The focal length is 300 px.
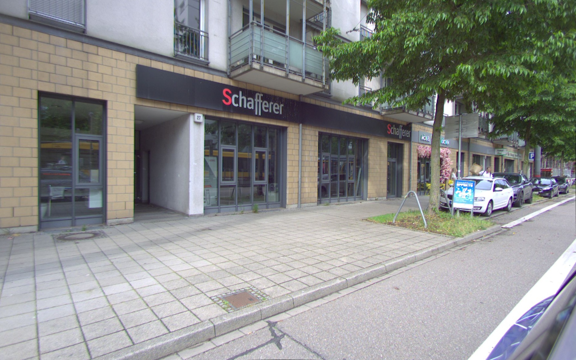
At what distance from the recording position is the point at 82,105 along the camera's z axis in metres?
7.86

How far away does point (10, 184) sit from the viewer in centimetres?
618

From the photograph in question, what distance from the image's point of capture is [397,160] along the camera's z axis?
1700 cm

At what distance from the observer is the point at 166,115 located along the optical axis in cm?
924

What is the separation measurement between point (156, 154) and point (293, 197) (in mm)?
5334

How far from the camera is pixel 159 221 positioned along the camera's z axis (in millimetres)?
7978

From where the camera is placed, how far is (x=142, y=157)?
12.5 metres

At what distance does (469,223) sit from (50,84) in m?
11.1

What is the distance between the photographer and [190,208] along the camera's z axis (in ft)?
28.8

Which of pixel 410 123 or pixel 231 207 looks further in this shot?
pixel 410 123

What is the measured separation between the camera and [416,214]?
9423 mm

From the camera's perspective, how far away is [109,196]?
7337 millimetres

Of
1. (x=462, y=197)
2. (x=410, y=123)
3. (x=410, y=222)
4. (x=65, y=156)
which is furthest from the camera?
(x=410, y=123)

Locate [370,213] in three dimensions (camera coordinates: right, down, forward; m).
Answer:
(3.00, 1.22, 10.36)

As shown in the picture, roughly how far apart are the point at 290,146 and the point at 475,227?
20.7ft

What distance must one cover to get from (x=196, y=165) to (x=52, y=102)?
386cm

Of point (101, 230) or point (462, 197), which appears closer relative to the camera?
point (101, 230)

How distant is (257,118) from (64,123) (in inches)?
282

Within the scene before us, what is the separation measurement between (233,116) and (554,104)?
60.5ft

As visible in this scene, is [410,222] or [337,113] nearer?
[410,222]

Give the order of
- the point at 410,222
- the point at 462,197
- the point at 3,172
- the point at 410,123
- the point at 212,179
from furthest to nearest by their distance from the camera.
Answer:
the point at 410,123 > the point at 212,179 > the point at 462,197 > the point at 410,222 > the point at 3,172

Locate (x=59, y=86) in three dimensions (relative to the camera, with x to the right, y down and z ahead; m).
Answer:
(-5.00, -1.94, 6.64)

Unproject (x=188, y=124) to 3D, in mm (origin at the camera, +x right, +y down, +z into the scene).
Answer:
(-2806, -1477, 8776)
